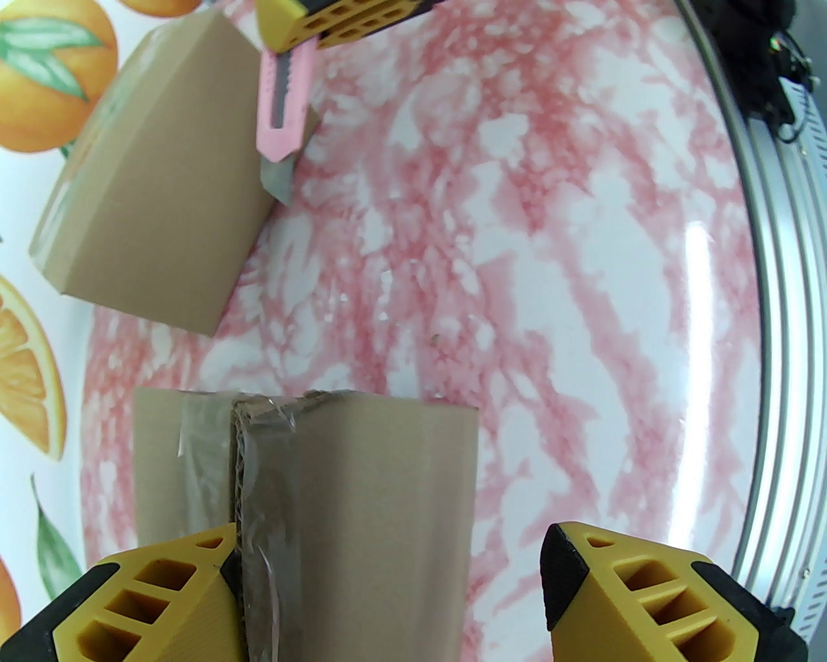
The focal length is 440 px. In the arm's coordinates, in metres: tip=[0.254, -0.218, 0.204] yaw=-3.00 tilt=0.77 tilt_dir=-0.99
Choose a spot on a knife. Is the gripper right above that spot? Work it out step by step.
Knife: pixel (281, 110)
Spot straight below the gripper: (497, 461)
Offset right in the picture ≈ -0.062 m
Offset up in the picture ≈ 0.160 m
Picture right, in the arm's axes = (cos(yaw), sin(yaw)) = (cos(-3.00), sin(-3.00)) = (-0.990, -0.141)
Picture up, in the arm's axes = (-sin(yaw), cos(yaw)) = (0.141, -0.990)
Move = offset right × picture right + offset up × picture up = -0.062 × (-0.990, -0.141) + 0.160 × (0.141, -0.990) = (0.084, -0.150) m
Target = tip + move = (0.254, -0.218) + (0.084, -0.150) = (0.338, -0.368) m
Distance to move = √(0.084² + (-0.150)²) = 0.172 m
Lined up (within 0.02 m)? 0.172 ≥ 0.02, so no
